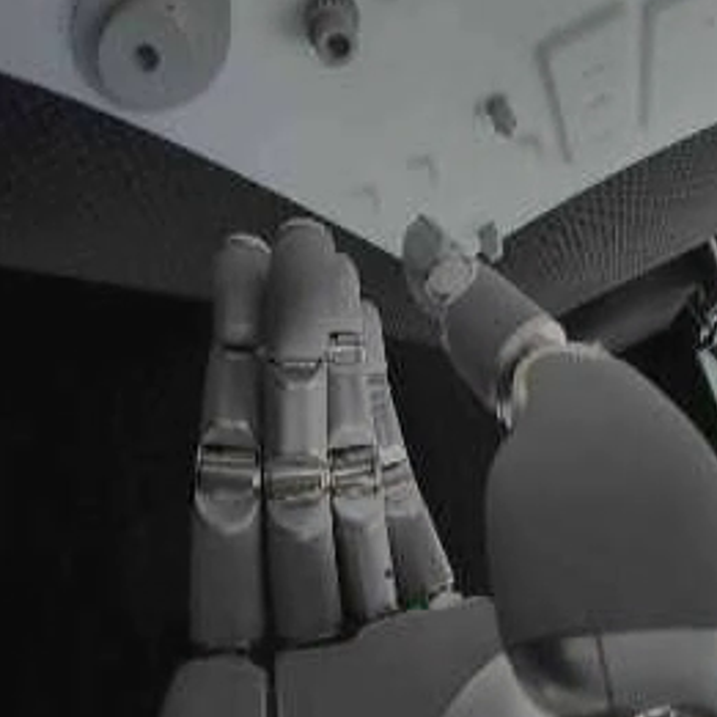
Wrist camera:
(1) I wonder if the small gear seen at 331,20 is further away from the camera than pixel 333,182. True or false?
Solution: False
